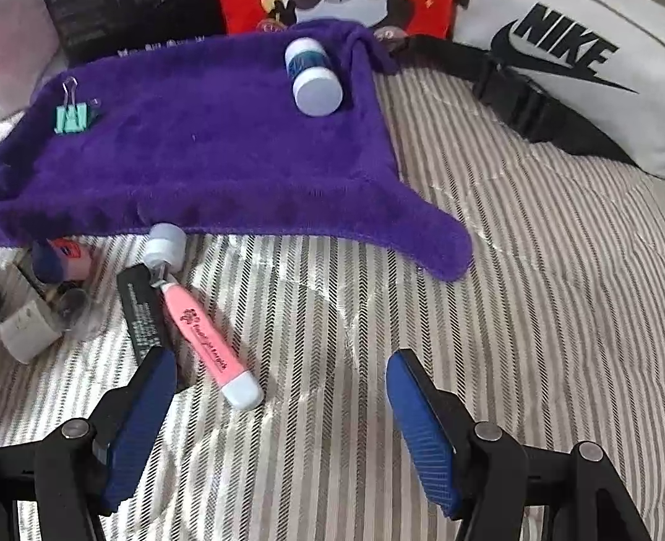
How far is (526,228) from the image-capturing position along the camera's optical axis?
0.731 feet

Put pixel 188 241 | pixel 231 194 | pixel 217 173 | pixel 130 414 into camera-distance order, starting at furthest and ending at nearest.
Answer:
pixel 217 173
pixel 188 241
pixel 231 194
pixel 130 414

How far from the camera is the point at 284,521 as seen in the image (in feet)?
0.453

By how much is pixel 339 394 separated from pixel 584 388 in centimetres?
13.5

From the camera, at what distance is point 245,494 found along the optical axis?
144 mm

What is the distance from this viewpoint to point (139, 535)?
0.419 feet

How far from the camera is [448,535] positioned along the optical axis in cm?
13.3

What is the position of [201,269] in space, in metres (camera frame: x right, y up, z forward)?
(-0.074, 0.000, 0.208)

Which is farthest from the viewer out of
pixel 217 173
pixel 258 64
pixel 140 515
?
pixel 258 64

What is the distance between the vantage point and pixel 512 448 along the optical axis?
0.233 feet

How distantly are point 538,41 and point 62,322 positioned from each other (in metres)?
0.422

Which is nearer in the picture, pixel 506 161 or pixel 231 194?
pixel 231 194

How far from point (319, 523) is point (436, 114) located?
29.1 cm

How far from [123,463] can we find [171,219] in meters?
0.164

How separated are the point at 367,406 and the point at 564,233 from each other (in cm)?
17.3

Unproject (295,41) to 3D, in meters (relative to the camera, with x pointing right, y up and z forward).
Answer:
(-0.028, 0.207, 0.298)

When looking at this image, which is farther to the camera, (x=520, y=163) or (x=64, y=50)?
(x=64, y=50)

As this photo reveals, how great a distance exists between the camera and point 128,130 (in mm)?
276

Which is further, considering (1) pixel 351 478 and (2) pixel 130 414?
(1) pixel 351 478

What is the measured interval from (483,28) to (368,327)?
0.303m

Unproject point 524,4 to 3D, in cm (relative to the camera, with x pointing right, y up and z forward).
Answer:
(17.8, 22.6, 24.1)

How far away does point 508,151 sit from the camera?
0.264 metres

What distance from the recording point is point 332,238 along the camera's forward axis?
21.7 cm
